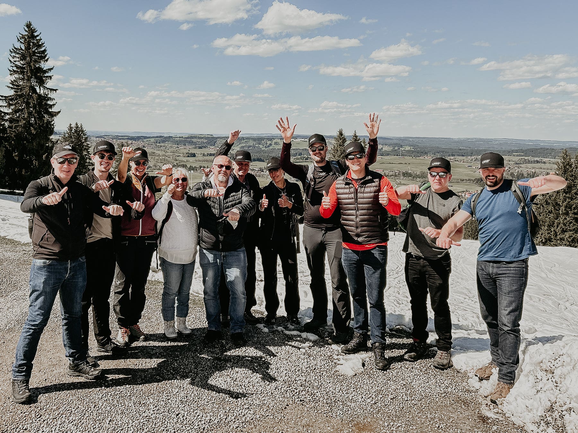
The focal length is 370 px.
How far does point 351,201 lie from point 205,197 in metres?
2.18

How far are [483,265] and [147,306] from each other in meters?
6.26

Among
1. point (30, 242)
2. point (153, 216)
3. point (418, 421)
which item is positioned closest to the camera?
point (418, 421)

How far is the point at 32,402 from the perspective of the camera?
14.3ft

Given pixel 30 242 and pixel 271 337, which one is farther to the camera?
pixel 30 242

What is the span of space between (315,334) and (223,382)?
191 cm

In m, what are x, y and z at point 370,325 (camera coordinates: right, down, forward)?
(1.24, 1.65, 5.60)

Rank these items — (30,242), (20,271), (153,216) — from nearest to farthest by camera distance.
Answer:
(153,216)
(20,271)
(30,242)

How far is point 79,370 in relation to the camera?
4848 mm

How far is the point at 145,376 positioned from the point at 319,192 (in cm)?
370

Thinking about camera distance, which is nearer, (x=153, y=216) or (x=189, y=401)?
(x=189, y=401)

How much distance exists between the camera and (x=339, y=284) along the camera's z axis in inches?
234

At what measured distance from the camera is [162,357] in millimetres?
5430

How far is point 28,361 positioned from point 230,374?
2.46 metres

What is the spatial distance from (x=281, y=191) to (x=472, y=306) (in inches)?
264

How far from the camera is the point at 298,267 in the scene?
41.7 feet

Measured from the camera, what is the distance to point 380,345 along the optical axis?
17.8 feet

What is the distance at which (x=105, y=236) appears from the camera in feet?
16.9

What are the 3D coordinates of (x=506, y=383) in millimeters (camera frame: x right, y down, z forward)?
(2653, 2034, 4504)

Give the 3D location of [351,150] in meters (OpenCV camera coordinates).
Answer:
(0.89, -0.94, 5.31)

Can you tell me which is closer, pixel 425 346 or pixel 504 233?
pixel 504 233

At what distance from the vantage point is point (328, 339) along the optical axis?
607 cm

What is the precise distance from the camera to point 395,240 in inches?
797
